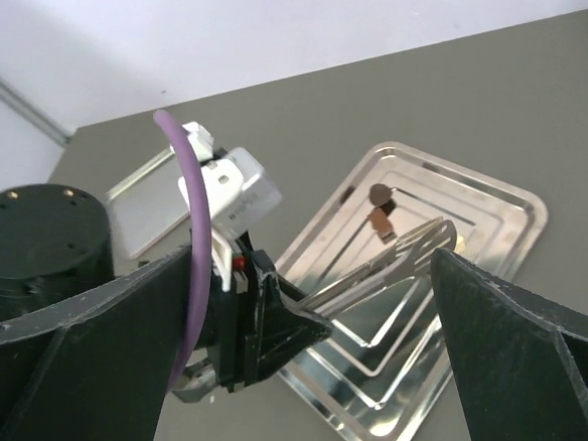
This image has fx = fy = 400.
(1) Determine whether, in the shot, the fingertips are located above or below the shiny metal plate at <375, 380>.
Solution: above
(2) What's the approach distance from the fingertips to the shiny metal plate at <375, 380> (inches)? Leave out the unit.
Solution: 1.8
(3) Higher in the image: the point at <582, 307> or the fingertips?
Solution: the fingertips
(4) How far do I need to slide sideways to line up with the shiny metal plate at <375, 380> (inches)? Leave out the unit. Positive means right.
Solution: 2.4
